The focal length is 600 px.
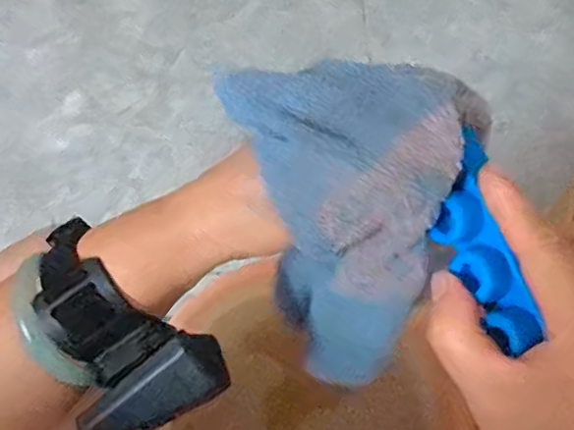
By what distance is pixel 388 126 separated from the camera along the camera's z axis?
0.806ft

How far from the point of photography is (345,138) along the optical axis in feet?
0.784

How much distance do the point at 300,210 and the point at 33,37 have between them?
81.5cm

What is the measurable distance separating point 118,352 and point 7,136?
701 mm

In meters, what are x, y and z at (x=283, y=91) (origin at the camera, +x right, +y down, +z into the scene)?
(-0.001, -0.053, 0.254)

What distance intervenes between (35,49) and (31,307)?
748 mm

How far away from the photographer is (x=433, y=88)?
0.830 ft

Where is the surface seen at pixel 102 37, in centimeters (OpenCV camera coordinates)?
(-28.5, -27.5, 92.5)

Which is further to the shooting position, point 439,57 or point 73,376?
point 439,57

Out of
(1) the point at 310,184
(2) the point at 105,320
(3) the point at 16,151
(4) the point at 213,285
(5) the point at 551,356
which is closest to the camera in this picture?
(5) the point at 551,356

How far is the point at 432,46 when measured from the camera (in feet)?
3.107

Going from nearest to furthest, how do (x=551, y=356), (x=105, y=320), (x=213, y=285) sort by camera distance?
(x=551, y=356), (x=105, y=320), (x=213, y=285)

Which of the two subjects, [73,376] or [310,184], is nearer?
[310,184]

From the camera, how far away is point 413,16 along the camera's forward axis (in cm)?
97.1

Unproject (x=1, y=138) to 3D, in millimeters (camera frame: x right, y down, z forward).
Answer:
(-414, -110, 866)

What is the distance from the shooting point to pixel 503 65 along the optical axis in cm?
92.0

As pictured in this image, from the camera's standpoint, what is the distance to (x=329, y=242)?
0.250m

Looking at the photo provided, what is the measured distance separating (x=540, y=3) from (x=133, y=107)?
2.238ft

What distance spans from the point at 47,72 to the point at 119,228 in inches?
28.08

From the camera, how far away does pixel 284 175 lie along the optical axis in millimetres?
243

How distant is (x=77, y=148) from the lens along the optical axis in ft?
2.915

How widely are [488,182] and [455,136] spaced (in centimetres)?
2.3

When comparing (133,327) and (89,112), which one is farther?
(89,112)
